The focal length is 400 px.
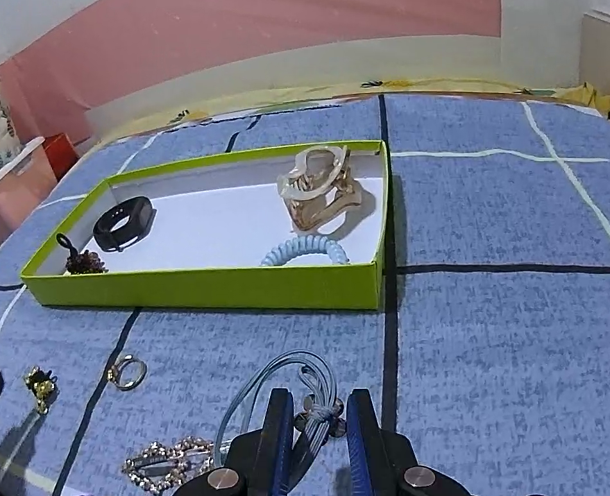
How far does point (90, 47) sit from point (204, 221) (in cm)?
160.9

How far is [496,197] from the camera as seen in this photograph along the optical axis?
27.7cm

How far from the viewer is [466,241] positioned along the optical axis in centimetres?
24.2

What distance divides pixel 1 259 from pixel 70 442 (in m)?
0.318

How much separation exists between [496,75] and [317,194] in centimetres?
131.6

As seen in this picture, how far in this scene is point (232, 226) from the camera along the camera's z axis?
30.0 centimetres

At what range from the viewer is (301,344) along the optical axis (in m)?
0.200

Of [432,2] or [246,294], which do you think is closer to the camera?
[246,294]

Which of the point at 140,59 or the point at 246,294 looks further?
the point at 140,59

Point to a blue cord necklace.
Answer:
(322, 412)

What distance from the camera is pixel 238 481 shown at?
0.069 m

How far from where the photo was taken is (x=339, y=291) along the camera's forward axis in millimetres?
203

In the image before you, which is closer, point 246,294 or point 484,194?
point 246,294

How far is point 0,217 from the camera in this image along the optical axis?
112.6 centimetres

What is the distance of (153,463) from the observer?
0.156 meters

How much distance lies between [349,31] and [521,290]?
129.5cm

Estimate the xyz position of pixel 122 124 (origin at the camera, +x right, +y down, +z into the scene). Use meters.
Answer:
(-0.825, -0.583, 1.605)

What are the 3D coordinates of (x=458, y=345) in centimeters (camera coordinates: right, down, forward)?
(7.6, 4.7, 18.1)
